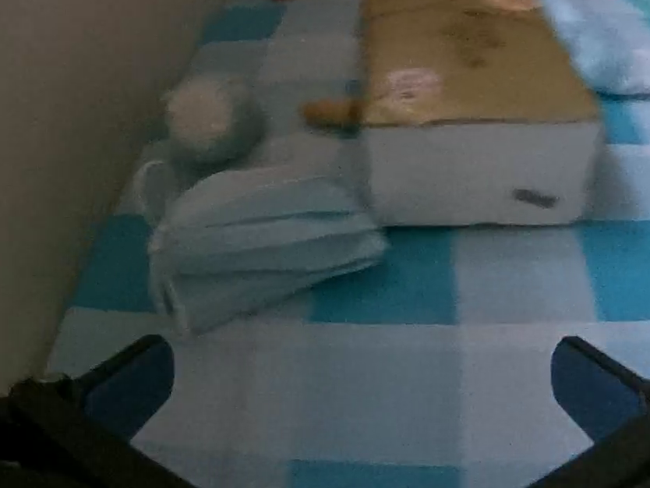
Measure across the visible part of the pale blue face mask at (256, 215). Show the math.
True size ≈ 7.7 cm
Edges: (149, 257), (338, 184)
Size in pixels = √((338 − 149)² + (257 − 184)²) = 203 px
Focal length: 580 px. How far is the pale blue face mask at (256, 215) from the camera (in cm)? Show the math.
Depth = focal length × true size / size in pixels = 580 × 7.7 / 203 = 22.0 cm
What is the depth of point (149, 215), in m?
0.256
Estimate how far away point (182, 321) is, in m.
0.200
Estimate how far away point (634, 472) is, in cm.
6.3
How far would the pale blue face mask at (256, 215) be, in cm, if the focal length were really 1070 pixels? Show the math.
Depth = focal length × true size / size in pixels = 1070 × 7.7 / 203 = 40.6 cm
